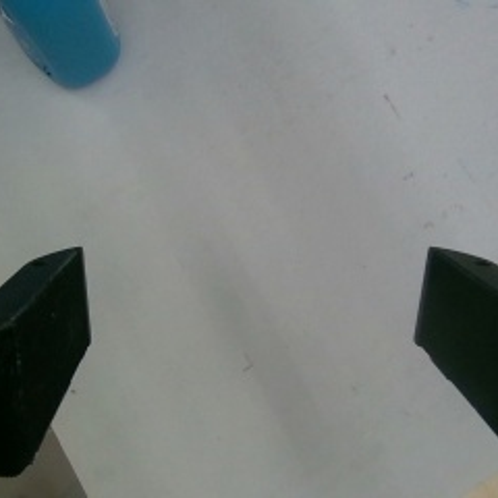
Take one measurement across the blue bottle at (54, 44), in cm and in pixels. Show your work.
Real span: about 5.0 cm
Endpoints: (19, 44), (119, 44)
Span in pixels = 119 - 19 = 100 px
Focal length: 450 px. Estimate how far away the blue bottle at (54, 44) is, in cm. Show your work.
Distance from the camera = focal length * real span / span in pixels = 450 * 5.0 / 100 = 22.5 cm
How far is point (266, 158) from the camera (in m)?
0.240
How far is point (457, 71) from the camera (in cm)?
24.2
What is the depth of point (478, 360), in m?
0.081
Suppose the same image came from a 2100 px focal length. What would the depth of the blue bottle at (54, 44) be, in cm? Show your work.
Distance from the camera = focal length * real span / span in pixels = 2100 * 5.0 / 100 = 105.0 cm
